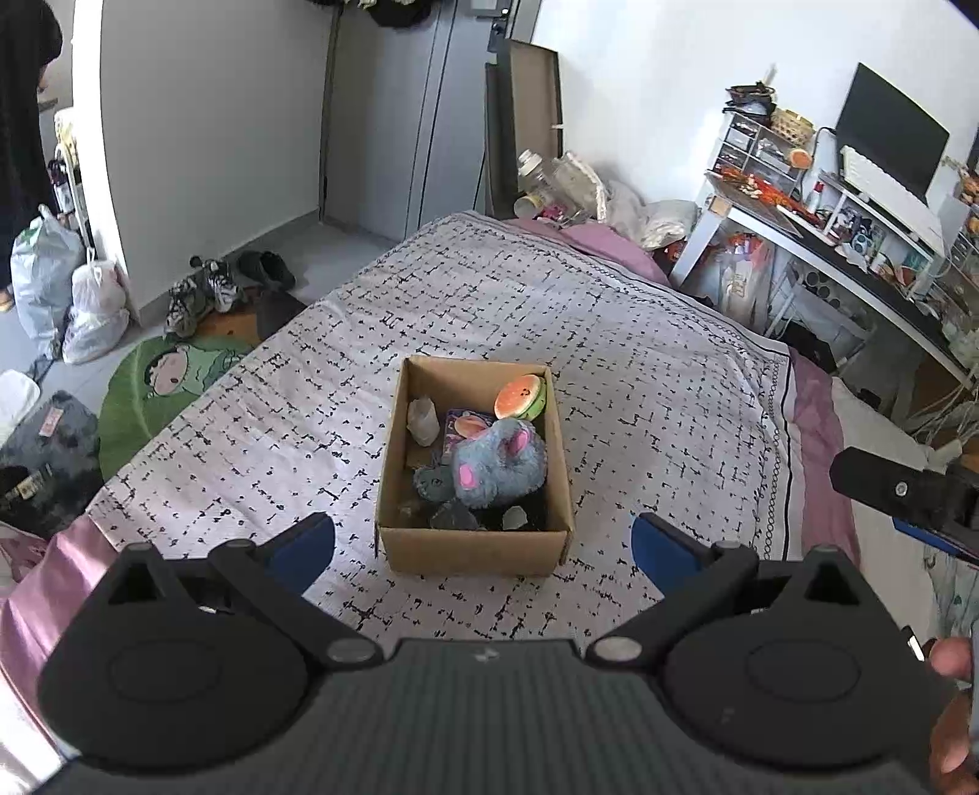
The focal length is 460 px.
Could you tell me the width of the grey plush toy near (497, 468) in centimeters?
6.6
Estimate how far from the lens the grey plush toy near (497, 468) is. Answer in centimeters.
39.2
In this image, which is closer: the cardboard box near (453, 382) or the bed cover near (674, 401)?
cardboard box
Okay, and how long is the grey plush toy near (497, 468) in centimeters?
9.5
